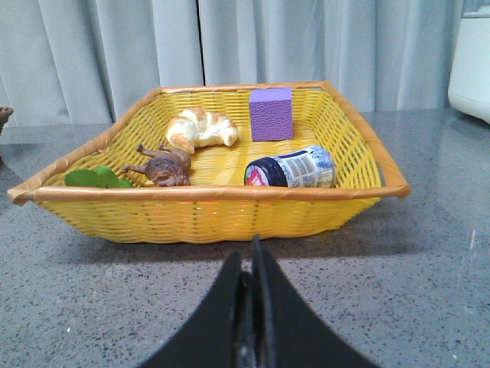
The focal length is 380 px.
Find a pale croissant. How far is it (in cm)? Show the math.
Pixel: (200, 128)
Opposite edges: (165, 136), (232, 122)
Size in pixels = sqrt((232 - 165)**2 + (136 - 122)**2) = 68 px
Physical size ~ 9.5 cm
Depth = focal length * physical size / size in pixels = 380 * 9.5 / 68 = 53.1 cm
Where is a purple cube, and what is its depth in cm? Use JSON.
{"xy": [272, 114], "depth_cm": 52.6}
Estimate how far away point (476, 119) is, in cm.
65.4
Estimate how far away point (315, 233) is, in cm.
31.2
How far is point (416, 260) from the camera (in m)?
0.28
